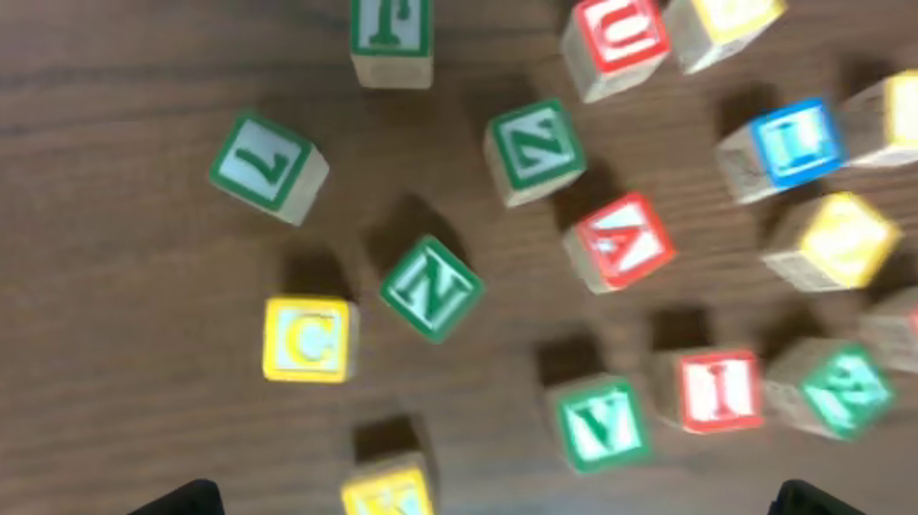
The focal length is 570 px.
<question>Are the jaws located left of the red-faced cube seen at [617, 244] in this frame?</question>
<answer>yes</answer>
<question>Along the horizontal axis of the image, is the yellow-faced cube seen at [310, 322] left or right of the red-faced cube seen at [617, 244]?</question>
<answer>left</answer>
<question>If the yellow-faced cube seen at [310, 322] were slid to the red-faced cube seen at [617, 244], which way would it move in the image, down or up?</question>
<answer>up</answer>
